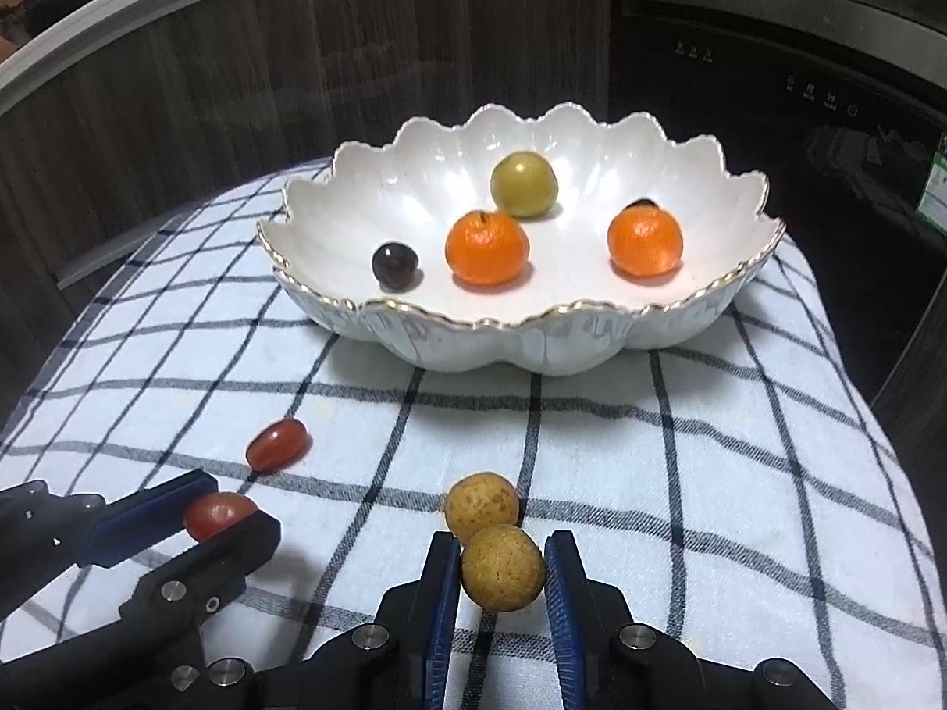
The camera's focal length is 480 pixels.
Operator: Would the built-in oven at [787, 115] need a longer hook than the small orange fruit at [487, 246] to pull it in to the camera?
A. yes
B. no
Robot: A
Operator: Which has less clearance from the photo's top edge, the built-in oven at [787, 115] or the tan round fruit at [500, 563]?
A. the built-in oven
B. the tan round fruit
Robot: A
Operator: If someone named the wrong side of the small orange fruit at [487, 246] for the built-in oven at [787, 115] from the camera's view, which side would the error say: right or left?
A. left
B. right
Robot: A
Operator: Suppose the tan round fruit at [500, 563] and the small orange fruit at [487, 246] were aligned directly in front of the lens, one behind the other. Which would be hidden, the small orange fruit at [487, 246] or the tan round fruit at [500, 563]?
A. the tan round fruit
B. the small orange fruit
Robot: B
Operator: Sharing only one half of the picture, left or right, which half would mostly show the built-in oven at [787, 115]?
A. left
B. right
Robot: B
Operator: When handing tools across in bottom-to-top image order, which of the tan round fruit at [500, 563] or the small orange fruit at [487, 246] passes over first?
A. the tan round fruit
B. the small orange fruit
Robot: A
